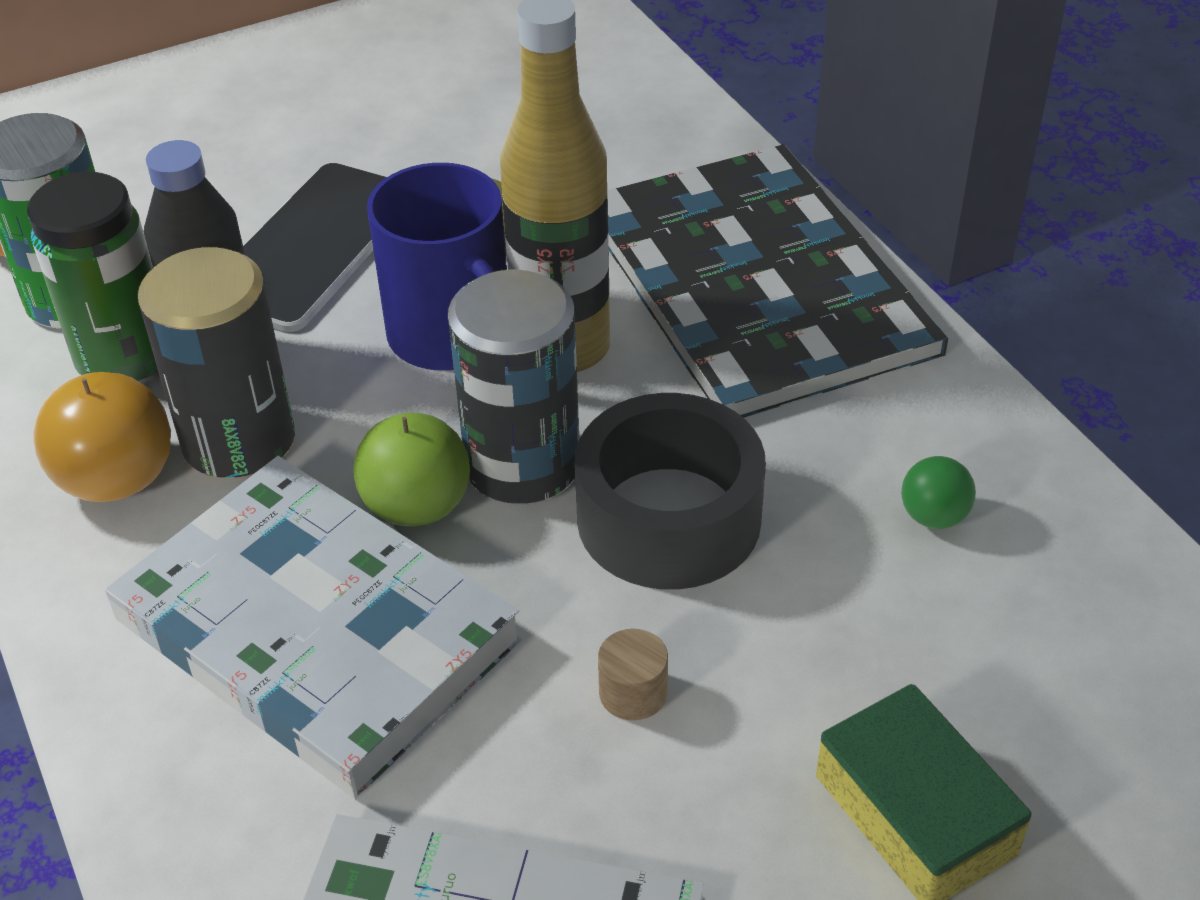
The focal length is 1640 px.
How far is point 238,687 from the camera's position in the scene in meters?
0.805

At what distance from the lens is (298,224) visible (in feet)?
3.571

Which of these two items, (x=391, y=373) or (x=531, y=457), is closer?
(x=531, y=457)

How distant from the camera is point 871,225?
86.38 inches

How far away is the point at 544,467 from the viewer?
89.7cm

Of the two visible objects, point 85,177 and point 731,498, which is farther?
point 85,177

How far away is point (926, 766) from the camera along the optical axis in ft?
2.463

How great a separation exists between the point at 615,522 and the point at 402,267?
0.693 feet

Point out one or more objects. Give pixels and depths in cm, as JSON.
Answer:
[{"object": "phone", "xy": [314, 243], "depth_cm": 107.4}, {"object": "book", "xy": [764, 282], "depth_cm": 102.7}]

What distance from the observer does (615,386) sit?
985 millimetres

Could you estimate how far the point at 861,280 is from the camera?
1.026 meters

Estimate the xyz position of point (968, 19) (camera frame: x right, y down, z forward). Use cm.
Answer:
(42.0, -49.0, 186.4)

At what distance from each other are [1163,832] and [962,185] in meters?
1.334

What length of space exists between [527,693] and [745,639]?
11.7cm

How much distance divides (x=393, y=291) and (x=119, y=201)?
162 mm

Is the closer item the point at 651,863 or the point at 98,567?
the point at 651,863

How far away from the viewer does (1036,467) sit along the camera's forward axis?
3.057 ft

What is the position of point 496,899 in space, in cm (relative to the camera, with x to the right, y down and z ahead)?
(-4.6, 20.2, 73.5)
